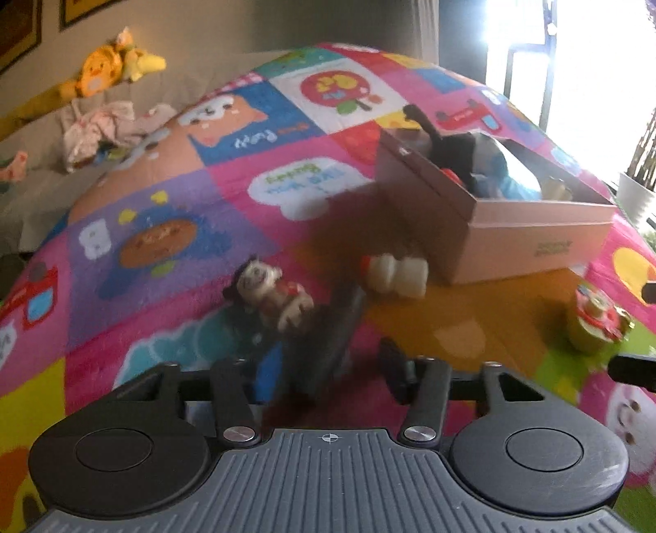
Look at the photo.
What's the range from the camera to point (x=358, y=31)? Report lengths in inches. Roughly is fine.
43 inches
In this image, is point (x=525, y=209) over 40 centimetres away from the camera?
nope
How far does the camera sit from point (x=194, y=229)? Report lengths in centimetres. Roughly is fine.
27 centimetres
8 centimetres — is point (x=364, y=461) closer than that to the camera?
yep
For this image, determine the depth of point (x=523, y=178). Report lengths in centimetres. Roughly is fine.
22 centimetres
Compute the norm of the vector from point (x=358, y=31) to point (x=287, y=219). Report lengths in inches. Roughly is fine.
52 inches
